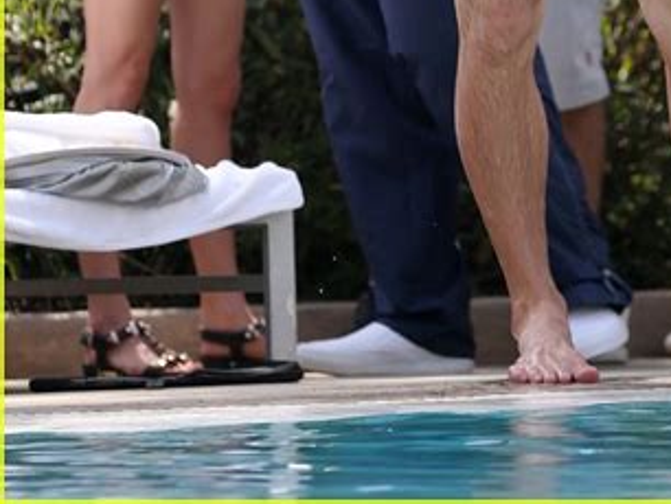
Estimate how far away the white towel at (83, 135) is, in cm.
1543.7
